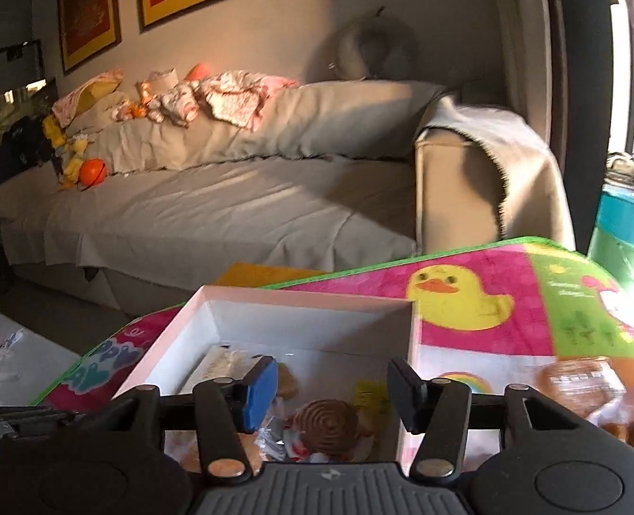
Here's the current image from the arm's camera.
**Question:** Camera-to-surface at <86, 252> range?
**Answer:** 3.6 feet.

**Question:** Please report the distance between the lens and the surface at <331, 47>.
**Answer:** 4.2 feet.

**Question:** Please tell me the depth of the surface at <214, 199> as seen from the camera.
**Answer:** 3.2 feet.

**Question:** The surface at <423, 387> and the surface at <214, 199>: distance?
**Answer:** 3.2 feet.

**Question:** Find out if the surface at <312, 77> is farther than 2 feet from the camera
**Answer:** Yep.

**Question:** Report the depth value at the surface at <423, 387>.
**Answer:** 0.3 feet.

